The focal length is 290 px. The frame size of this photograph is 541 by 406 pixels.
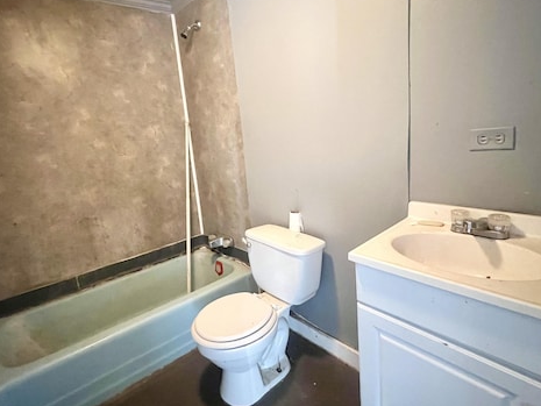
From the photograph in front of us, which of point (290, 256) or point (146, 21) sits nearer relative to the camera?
point (290, 256)

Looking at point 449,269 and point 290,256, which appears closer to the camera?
point 449,269

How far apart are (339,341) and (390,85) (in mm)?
1350

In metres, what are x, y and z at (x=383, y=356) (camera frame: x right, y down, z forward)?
(0.37, 0.50, 1.01)

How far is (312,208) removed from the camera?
1.60 m

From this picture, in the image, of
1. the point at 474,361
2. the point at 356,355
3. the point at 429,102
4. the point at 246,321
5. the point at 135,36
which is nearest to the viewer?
the point at 474,361

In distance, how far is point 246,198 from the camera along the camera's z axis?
201 cm

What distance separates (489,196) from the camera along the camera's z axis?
1.06 m

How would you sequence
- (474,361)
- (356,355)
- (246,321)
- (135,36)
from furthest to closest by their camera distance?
(135,36), (356,355), (246,321), (474,361)

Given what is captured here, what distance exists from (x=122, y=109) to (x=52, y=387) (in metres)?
1.68

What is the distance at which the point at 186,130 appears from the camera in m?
2.28

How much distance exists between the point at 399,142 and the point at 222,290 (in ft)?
4.50

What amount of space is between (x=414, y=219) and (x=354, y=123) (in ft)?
1.59

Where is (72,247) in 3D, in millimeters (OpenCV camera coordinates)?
(-1362, 296, 1894)

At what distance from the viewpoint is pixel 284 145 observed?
5.37 feet

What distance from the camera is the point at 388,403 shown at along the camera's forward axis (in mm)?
1046

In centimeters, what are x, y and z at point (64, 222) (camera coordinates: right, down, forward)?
(-139, 13, 185)

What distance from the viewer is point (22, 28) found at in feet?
5.12

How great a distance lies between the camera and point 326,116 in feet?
4.58

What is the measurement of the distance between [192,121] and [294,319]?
1.67 m

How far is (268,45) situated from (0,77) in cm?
157

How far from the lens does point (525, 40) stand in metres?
0.89

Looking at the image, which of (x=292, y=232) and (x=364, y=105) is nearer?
(x=364, y=105)
